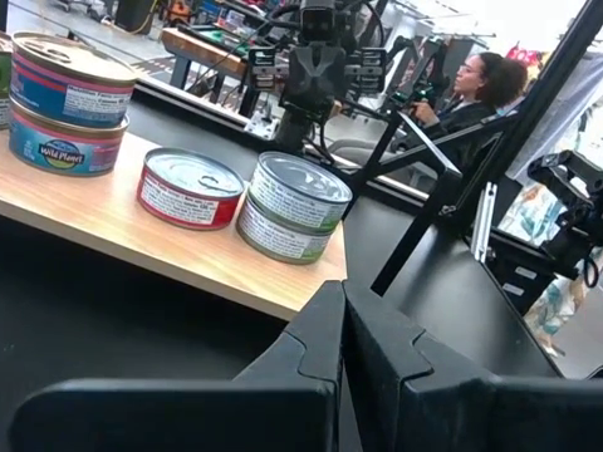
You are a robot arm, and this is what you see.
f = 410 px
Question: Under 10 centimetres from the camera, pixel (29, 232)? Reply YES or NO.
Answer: NO

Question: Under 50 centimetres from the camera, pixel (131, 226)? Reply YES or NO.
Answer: YES

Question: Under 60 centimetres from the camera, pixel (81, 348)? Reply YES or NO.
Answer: YES

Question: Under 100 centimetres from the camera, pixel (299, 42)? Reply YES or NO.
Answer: YES

